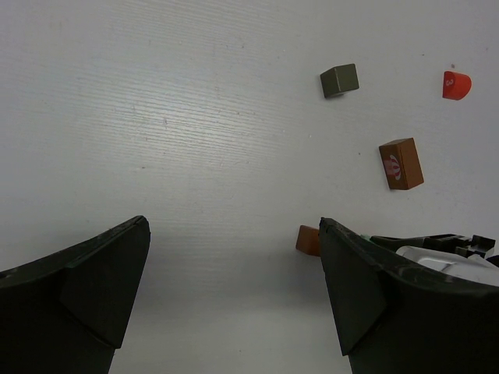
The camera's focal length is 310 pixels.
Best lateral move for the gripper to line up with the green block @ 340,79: right.
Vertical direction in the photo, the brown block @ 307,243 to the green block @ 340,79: up.
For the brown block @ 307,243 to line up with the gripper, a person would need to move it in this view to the left.
